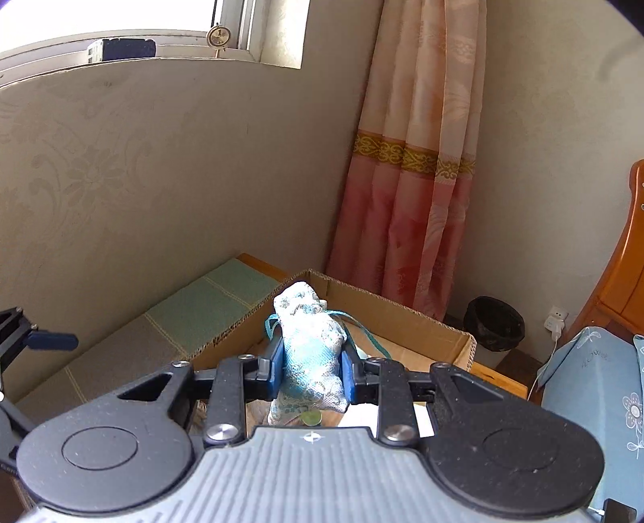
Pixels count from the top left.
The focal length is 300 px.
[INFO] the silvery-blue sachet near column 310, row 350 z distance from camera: 129 mm
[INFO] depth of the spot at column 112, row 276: 349 mm
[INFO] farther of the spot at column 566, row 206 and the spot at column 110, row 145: The spot at column 566, row 206
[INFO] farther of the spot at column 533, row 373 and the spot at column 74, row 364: The spot at column 533, row 373
